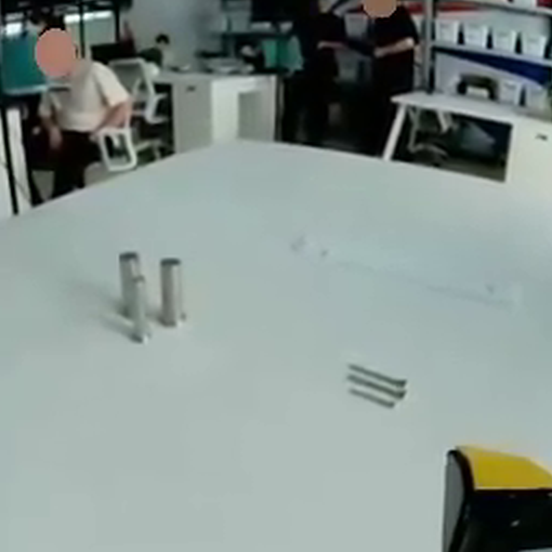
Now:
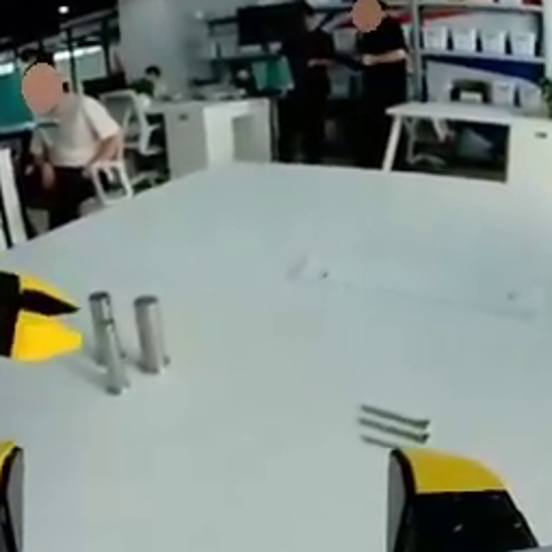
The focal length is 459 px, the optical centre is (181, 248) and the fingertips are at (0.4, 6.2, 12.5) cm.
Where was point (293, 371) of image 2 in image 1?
[293, 333]
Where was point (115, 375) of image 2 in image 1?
[140, 326]
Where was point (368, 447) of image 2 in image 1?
[355, 400]
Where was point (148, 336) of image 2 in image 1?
[169, 294]
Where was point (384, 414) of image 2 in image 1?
[368, 373]
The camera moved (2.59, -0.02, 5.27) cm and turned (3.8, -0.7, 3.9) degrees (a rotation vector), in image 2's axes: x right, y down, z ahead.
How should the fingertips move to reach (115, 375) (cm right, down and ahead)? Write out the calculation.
Same point in image 1: (140, 326)
Lens distortion: small
With the camera's turn undone = (140, 326) rotated by (-3.8, 0.7, -3.9) degrees = (152, 360)
Disparity in x = 152 - 115 = 37 px
Pixels from centre = 152 - 181 = -29 px
Depth = (focal length * move right - pixels from centre * move ahead) / disparity = (459 * 2.59 - (-29) * 5.27) / 37 = (1188.81 - (-152.83)) / 37 = 1341.64 / 37 = 36.3 cm
Right of the camera ~ -5.3 cm
Down from the camera ~ 10.4 cm
From the fingertips = (right, down, depth) - fingertips = (-5.3, 10.4, 36.3) - (0.4, 6.2, 12.5) = (-5.7, 4.2, 23.8) cm
If I closed now, would that point be between the fingertips? no
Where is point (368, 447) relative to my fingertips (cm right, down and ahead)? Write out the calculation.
Same point in image 1: (355, 400)
Lens distortion: too large to triangulate
Depth ~ 26.8 cm
Right of the camera ~ 12.6 cm
Down from the camera ~ 13.3 cm
From the fingertips = (right, down, depth) - fingertips = (12.6, 13.3, 26.8) - (0.4, 6.2, 12.5) = (12.2, 7.1, 14.3) cm
If I closed now, would that point be between the fingertips? no
